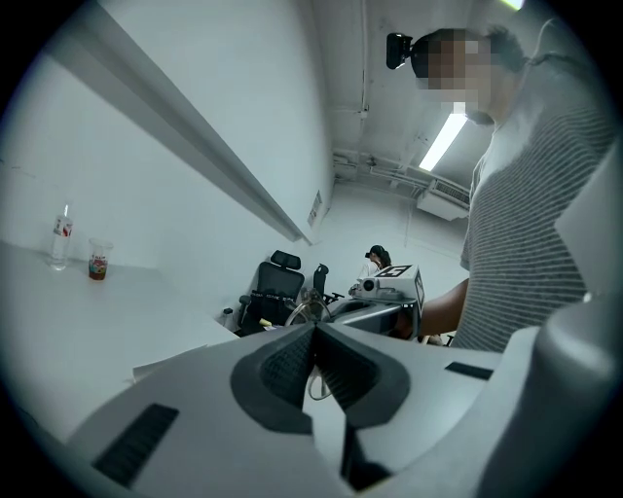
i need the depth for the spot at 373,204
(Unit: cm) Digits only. 274.6
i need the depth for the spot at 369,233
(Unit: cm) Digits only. 267.0
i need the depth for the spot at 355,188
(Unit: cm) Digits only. 287.2
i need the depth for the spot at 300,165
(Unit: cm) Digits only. 140.6
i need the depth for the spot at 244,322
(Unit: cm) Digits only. 116.8
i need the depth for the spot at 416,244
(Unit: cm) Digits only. 245.6
